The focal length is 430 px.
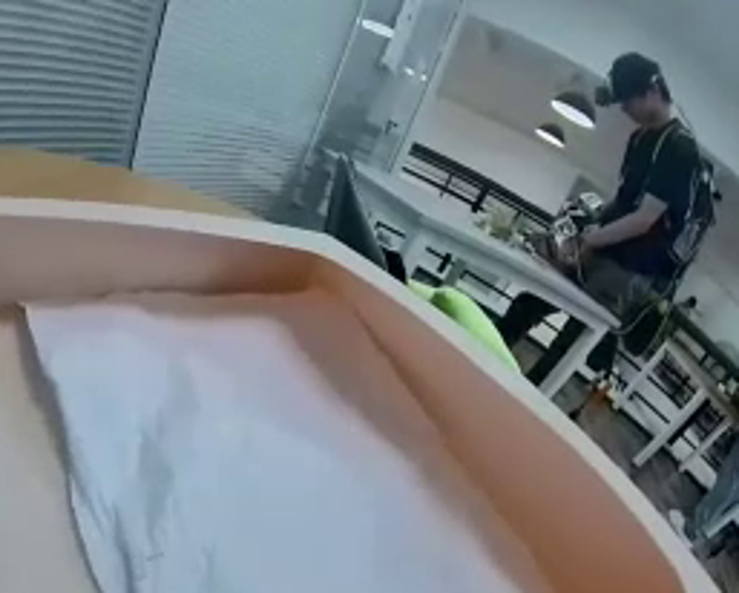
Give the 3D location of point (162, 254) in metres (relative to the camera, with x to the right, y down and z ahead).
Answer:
(-0.092, -0.024, 0.191)

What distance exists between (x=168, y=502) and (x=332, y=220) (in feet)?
2.936

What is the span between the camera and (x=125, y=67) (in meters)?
0.886

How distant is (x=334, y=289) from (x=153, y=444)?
0.157 meters

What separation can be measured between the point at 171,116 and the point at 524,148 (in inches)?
228.91

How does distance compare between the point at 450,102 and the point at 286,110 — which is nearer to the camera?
the point at 286,110

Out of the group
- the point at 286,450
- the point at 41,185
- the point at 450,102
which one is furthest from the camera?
the point at 450,102

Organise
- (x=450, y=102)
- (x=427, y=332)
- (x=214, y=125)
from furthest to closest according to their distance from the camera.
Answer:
(x=450, y=102)
(x=214, y=125)
(x=427, y=332)

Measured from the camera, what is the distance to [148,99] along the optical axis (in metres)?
1.000

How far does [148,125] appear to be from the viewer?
1.036m

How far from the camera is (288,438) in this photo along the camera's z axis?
0.147 metres

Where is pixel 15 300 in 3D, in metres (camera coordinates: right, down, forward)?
(-0.151, -0.008, 0.153)

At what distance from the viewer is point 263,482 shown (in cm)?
12.9

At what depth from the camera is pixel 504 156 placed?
613.6 centimetres

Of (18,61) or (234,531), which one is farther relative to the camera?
(18,61)

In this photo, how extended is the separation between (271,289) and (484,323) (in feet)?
3.001

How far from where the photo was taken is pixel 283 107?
1.705 m

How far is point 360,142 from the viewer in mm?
2816

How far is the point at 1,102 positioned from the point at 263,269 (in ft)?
2.525

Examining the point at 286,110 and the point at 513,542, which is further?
the point at 286,110

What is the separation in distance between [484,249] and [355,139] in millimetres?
1488

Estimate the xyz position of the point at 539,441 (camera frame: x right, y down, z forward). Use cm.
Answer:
(7.5, 5.6, 19.0)

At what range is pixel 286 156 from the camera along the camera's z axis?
1.915 m
